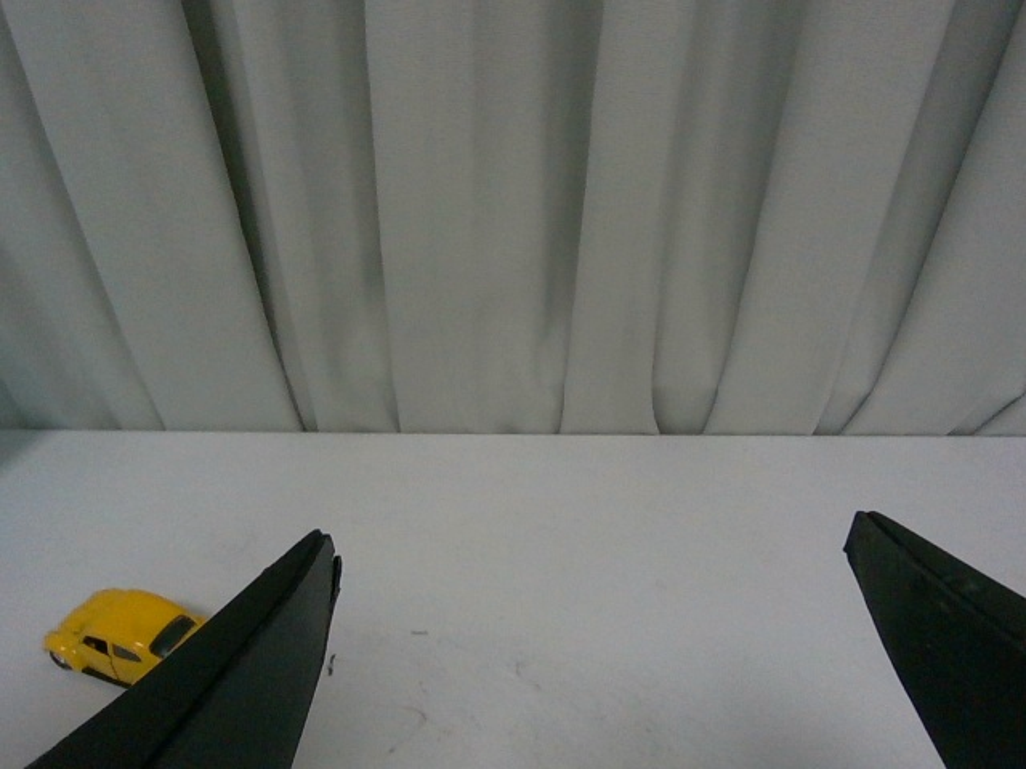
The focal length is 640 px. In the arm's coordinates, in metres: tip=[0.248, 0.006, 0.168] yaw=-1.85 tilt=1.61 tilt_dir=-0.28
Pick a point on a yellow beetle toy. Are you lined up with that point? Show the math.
Yellow beetle toy: at (116, 633)
Where the gripper would land if lowered vertically: below the picture
Error right in the picture: about -0.235 m
Error up in the picture: about 0.173 m
Picture right, in the arm's axes = (cos(yaw), sin(yaw)) = (cos(-1.85), sin(-1.85)) = (-0.276, -0.961)
Picture up, in the arm's axes = (-sin(yaw), cos(yaw)) = (0.961, -0.276)
Move = error right * picture right + error up * picture up = -0.235 * (-0.276, -0.961) + 0.173 * (0.961, -0.276) = (0.231, 0.178) m
New position = tip + move = (0.248, 0.006) + (0.231, 0.178) = (0.479, 0.184) m
Length of the move = sqrt(0.231^2 + 0.178^2) = 0.292 m
Lined up (within 0.02 m)? 0.292 >= 0.02, so no
